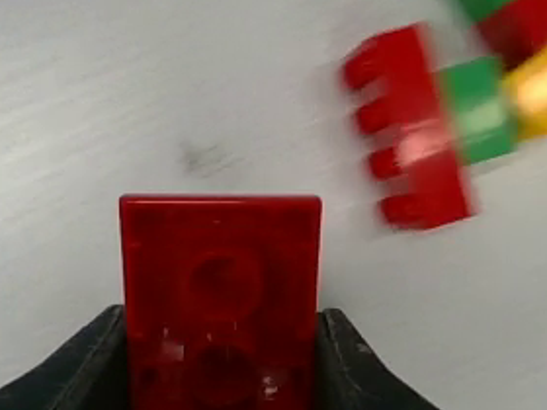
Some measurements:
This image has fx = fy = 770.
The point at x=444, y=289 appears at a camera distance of 272 millimeters.
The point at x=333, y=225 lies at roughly 266 millimeters from the camera.
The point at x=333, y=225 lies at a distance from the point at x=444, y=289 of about 46 millimeters.
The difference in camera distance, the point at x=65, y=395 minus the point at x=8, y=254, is -153 millimeters.
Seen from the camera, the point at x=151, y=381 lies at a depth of 129 millimeters.
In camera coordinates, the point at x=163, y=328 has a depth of 127 millimeters.
